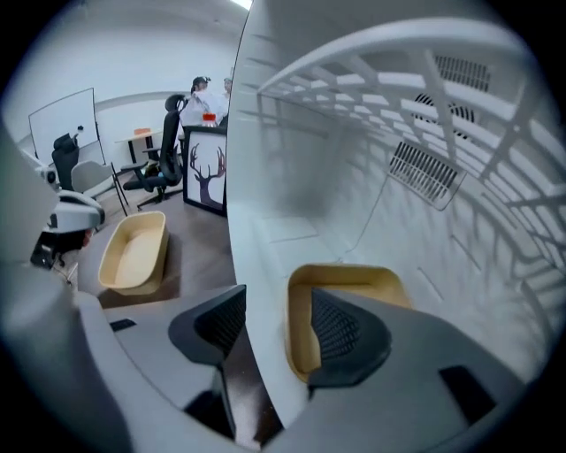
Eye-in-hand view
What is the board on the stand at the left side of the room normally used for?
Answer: It is a whiteboard, normally used for writing or drawing with markers.
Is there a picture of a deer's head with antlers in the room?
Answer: Yes, there is a framed picture of a deer's head with antlers.
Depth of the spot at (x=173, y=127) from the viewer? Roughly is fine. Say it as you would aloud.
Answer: Eighty-four centimetres.
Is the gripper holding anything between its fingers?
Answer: No, there is nothing between the gripper's fingers.
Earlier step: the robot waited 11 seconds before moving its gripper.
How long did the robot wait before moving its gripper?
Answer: It waited 11 seconds.
